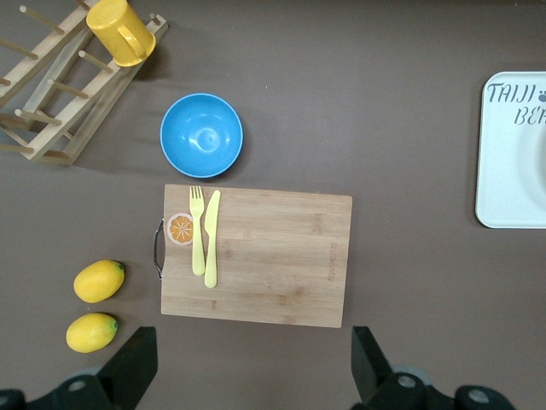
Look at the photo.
Q1. A gripper sweeps horizontally across the image from the left edge to the right edge. Which does it pass first, the yellow knife at <212, 234> or the yellow mug at <119, 31>?
A1. the yellow mug

Q2. In a horizontally flipped copy of this photo, is the yellow mug at <119, 31> to the right or left of the yellow knife at <212, 234>?
A2. right

